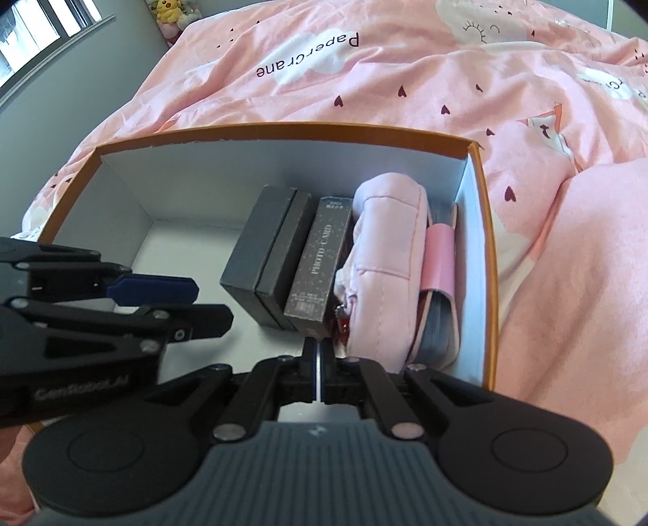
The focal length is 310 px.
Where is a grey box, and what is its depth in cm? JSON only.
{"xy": [273, 289], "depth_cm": 16.4}
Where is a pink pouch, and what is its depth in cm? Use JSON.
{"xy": [379, 280], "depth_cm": 14.3}
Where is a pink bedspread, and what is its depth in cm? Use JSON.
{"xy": [531, 99], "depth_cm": 25.3}
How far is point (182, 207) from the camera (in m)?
0.263
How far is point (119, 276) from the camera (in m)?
0.139
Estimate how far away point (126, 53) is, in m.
1.103
